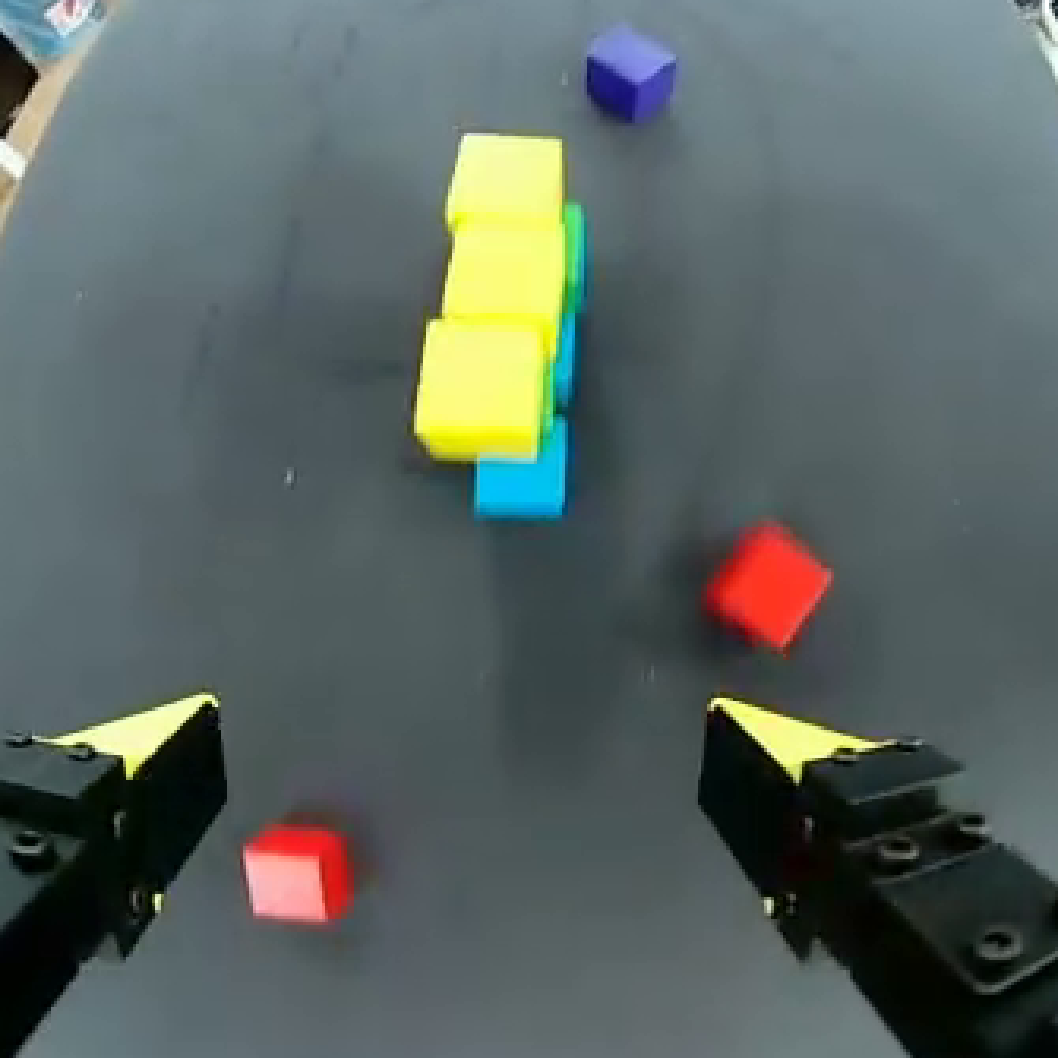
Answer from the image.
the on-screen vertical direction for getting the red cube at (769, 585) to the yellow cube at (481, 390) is up
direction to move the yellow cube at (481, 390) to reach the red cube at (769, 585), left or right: right
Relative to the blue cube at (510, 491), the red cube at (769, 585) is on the right in the image.
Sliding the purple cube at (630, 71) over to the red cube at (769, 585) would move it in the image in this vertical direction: down.
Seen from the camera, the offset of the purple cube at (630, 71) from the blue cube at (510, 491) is 5.9cm to the right, 18.5cm up and 3.2cm forward.
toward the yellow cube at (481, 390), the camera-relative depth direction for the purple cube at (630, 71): closer
